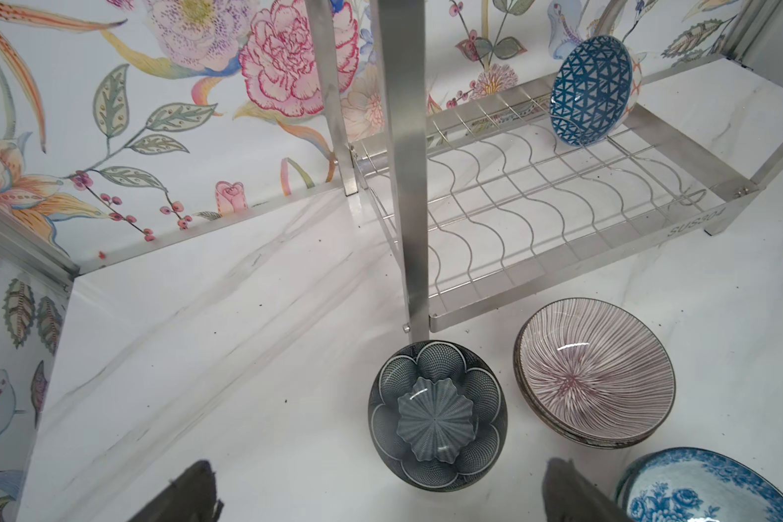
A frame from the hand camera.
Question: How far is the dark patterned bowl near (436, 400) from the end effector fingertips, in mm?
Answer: The dark patterned bowl near (436, 400) is 243 mm away.

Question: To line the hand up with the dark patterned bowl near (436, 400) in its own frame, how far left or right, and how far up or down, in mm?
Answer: The sideways and vertical offset from the gripper's axis to the dark patterned bowl near (436, 400) is 58 mm to the right and 148 mm down.

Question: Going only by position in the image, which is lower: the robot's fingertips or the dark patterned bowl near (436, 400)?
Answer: In the image, the robot's fingertips appear lower than the dark patterned bowl near (436, 400).

